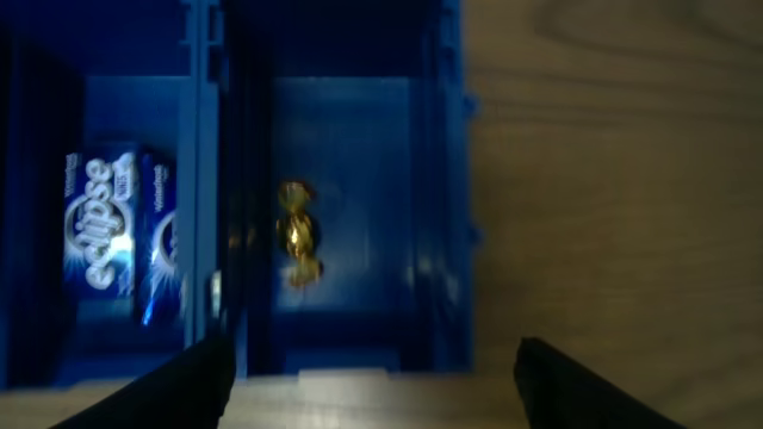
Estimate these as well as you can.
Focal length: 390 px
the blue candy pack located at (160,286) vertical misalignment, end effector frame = Down: 4.2 centimetres.
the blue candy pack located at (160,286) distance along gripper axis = 7.1 centimetres.
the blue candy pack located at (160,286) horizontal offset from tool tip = Left: 10.5 centimetres.
